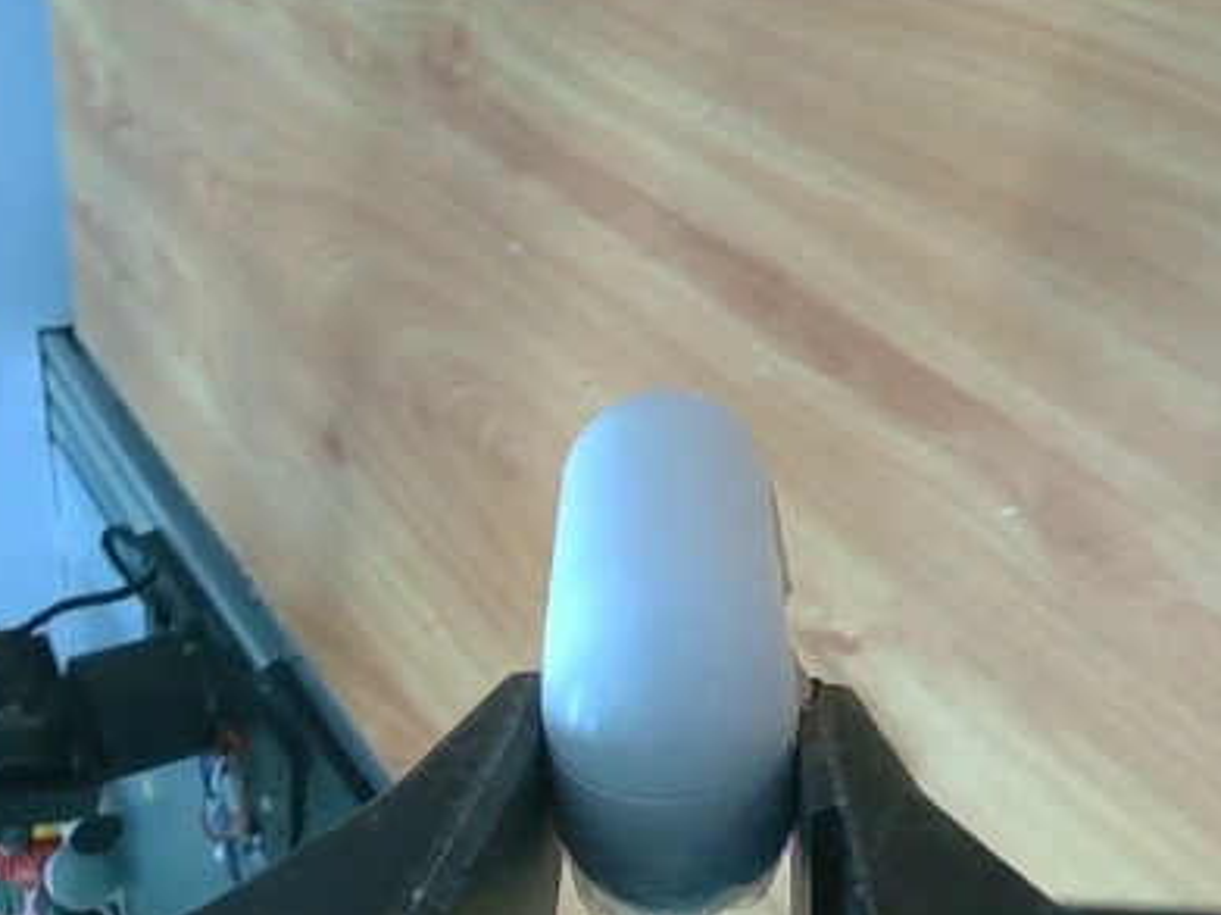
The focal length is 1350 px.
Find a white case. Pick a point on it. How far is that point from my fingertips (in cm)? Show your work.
Where the fingertips would meet: pixel (660, 711), depth ≈ 14.9 cm
White case: pixel (669, 591), depth ≈ 12.2 cm
Forward = object depth - fingertip depth = 12.2 - 14.9 = -2.7 cm
Right of the fingertips ≈ 0.2 cm
Down from the fingertips ≈ -1.4 cm
Total distance = sqrt(forward^2 + right^2 + down^2) = sqrt((-2.7)^2 + 0.2^2 + (-1.4)^2) = 3.0 cm
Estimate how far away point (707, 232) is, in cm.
29.3
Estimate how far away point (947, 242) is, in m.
0.240
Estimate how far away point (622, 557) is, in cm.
12.6
